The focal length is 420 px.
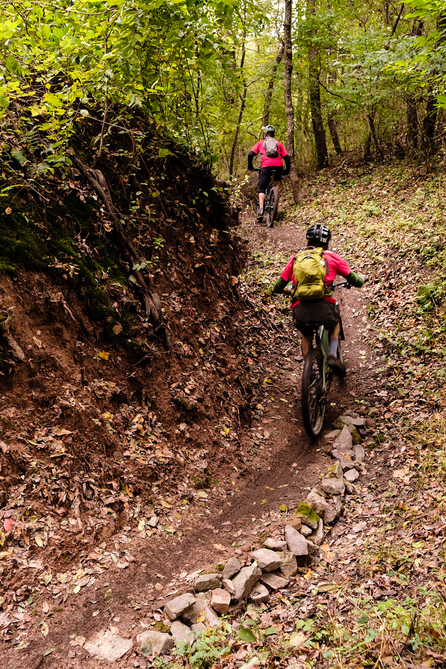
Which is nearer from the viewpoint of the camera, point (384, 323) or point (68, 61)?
point (68, 61)

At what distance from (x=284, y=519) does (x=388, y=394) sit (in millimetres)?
2930

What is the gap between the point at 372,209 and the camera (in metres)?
11.8

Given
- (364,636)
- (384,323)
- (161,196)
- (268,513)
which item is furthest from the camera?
(384,323)

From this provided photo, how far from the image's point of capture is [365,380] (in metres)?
6.98

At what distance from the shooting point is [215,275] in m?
6.97

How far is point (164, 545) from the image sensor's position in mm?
4074

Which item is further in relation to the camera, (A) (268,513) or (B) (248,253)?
(B) (248,253)

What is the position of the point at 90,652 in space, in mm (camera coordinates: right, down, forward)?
(-963, 2308, 3016)

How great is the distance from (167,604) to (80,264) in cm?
349

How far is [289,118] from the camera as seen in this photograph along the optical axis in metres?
13.9

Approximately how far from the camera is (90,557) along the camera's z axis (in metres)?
3.64

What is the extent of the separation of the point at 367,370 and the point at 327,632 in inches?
189

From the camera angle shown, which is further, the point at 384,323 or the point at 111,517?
the point at 384,323

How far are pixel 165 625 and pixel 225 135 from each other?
9215mm

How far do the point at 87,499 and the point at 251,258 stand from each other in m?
7.23

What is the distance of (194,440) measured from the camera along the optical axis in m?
5.18

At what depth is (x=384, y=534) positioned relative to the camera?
402cm

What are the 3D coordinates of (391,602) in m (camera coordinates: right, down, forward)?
(1.19, 1.90, 2.95)

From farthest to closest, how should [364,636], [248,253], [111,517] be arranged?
1. [248,253]
2. [111,517]
3. [364,636]

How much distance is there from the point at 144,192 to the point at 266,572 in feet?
16.7

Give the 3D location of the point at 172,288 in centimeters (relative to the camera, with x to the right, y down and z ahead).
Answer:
(-74, -66, 603)

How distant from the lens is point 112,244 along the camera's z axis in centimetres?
530
